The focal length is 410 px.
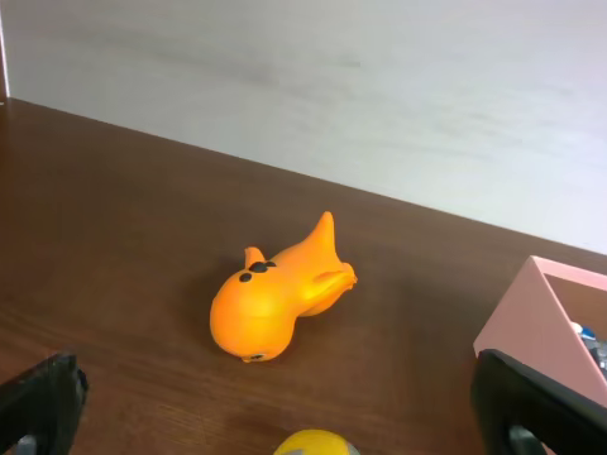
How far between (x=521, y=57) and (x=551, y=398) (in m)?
0.565

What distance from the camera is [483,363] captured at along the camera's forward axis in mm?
94

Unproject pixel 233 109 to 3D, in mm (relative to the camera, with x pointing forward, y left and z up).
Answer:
(604, 105, 175)

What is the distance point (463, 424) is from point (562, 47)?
0.467 m

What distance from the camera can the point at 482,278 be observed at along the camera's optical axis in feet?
1.604

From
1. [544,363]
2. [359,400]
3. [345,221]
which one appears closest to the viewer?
[544,363]

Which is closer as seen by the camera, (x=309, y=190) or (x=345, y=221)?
(x=345, y=221)

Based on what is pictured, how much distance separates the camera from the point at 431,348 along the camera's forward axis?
0.368 metres

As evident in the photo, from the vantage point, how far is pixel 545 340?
280 mm

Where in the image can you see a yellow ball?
[314, 444]

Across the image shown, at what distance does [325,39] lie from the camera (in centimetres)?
54.7

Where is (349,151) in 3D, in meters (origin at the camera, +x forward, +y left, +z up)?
(0.610, -0.067, 0.113)

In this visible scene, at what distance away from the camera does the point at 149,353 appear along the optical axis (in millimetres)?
291

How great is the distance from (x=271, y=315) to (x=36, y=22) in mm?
607

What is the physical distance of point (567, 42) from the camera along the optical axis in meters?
0.514

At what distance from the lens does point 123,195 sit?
465mm

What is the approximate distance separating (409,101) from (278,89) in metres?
0.181

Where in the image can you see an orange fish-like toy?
[275,297]

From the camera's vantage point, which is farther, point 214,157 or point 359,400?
point 214,157
